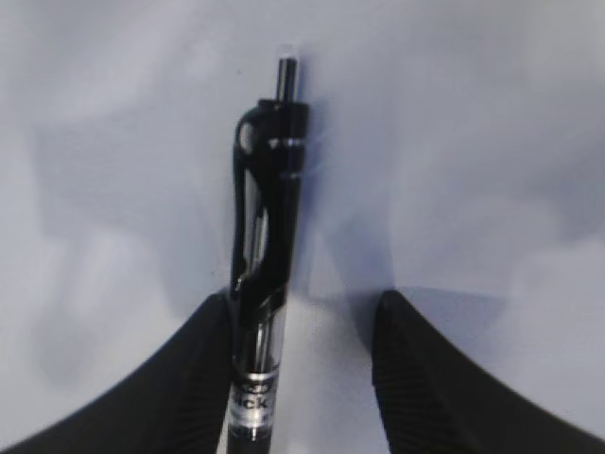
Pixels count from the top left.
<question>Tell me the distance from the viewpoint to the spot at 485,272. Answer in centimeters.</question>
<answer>Estimated at 12 cm.</answer>
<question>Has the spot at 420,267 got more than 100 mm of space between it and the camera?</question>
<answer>Yes</answer>
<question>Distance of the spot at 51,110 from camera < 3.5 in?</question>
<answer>No</answer>
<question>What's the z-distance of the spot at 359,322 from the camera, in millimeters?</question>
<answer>The depth is 123 mm.</answer>
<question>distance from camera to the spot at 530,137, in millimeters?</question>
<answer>It's roughly 109 mm from the lens.</answer>
